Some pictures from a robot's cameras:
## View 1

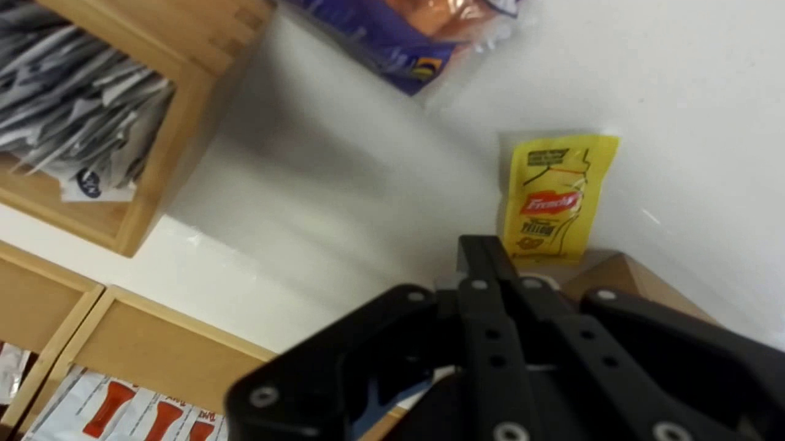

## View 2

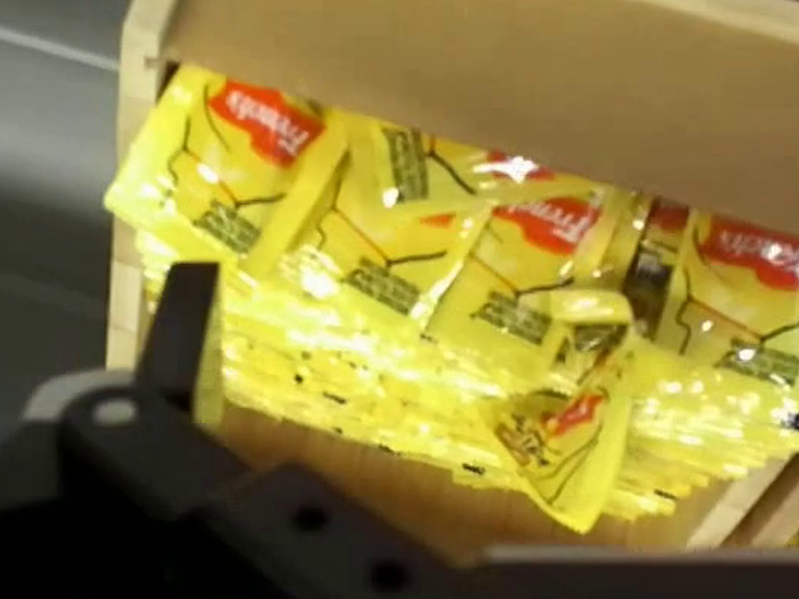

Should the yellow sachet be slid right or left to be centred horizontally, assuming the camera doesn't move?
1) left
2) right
2)
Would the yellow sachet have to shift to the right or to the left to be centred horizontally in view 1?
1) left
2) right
1)
